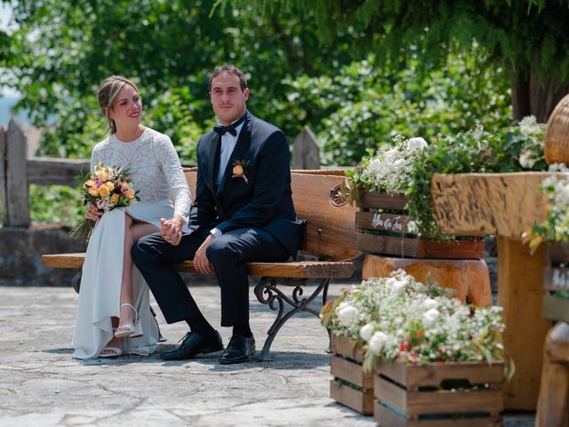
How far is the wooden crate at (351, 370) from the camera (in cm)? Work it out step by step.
Endpoints: (351, 340), (351, 409)
Real size: about 31.7 cm
Apparent size = 409 - 340 = 69 px
Focal length: about 1970 px
Distance = focal length * real size / apparent size = 1970 * 31.7 / 69 = 905.1 cm
